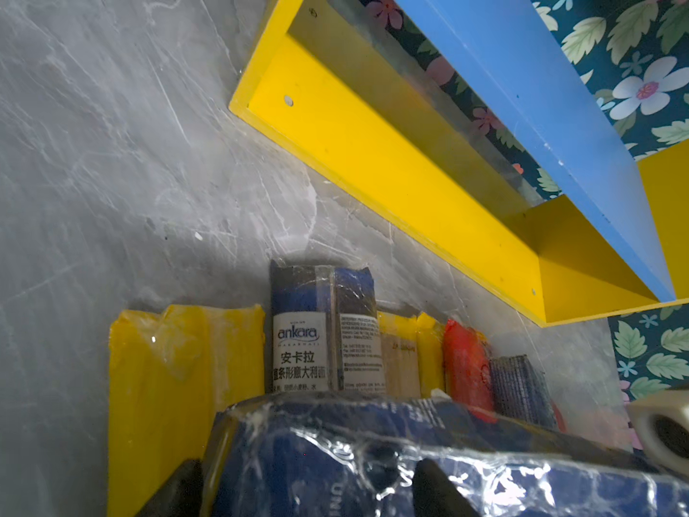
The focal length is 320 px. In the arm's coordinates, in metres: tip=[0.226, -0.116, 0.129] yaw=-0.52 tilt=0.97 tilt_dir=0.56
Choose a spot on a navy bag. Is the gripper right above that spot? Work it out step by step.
Navy bag: at (301, 341)
Spot straight below the gripper: (308, 480)
Gap right in the picture ≈ 0.056 m, after correcting for the viewing angle (in raw pixels, the point is left of the landing spot)
Gap up in the picture ≈ 0.061 m
Picture right, in the arm's axes = (cos(yaw), sin(yaw)) = (cos(-0.52), sin(-0.52)) = (0.868, -0.497)
Picture up, in the arm's axes = (-sin(yaw), cos(yaw)) = (0.497, 0.868)
Move = gap right × picture right + gap up × picture up = 0.056 × (0.868, -0.497) + 0.061 × (0.497, 0.868) = (0.079, 0.025) m
Goal = tip + move = (0.226, -0.116) + (0.079, 0.025) = (0.305, -0.091) m
Length of the move = √(0.079² + 0.025²) = 0.083 m
Lined up (within 0.02 m)? 0.083 ≥ 0.02, so no
